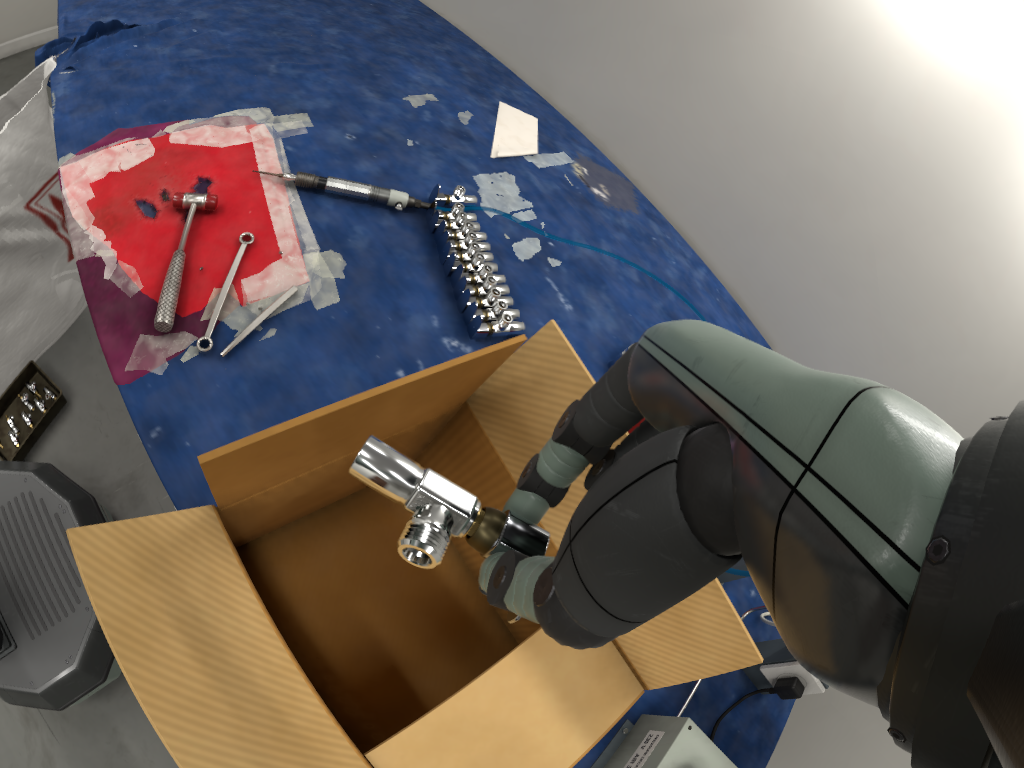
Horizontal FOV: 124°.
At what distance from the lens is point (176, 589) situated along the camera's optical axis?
0.195 metres

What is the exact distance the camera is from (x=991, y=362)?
72.5cm

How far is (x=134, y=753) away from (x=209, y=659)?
116.1cm

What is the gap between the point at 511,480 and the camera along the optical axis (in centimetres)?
37.6

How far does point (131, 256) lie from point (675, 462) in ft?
2.153

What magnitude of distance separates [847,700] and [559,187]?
6.985 feet

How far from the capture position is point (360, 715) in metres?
0.364

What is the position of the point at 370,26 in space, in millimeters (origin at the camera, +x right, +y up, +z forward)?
(-395, 999, 1015)

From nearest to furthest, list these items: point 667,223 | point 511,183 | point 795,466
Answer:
point 795,466, point 511,183, point 667,223

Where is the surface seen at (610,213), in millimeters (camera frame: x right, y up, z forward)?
(227, 393, 1026)

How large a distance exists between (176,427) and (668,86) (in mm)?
1259

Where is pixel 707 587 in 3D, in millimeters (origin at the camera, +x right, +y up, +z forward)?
(137, -143, 291)

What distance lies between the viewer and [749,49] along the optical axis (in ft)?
2.708

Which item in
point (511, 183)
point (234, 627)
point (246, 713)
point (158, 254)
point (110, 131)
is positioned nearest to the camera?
point (246, 713)

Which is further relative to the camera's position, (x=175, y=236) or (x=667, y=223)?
(x=667, y=223)

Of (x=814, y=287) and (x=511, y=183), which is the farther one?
(x=814, y=287)

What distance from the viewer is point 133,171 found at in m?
0.495

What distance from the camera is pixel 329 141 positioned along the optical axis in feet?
2.350

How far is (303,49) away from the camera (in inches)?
32.58

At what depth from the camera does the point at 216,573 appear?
227 mm

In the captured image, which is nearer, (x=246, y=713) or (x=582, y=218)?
(x=246, y=713)

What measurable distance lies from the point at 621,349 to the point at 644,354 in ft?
2.243

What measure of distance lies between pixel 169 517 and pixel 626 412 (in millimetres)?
256
